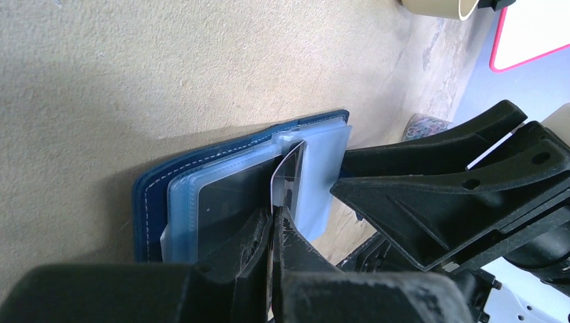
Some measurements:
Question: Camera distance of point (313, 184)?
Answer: About 19.2 centimetres.

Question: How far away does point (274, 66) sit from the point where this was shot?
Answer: About 13.8 centimetres.

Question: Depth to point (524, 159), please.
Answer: About 14.9 centimetres.

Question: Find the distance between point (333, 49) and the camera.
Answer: About 17.0 centimetres.

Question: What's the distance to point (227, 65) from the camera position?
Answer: About 11.7 centimetres.

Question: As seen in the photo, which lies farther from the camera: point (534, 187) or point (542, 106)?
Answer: Point (542, 106).

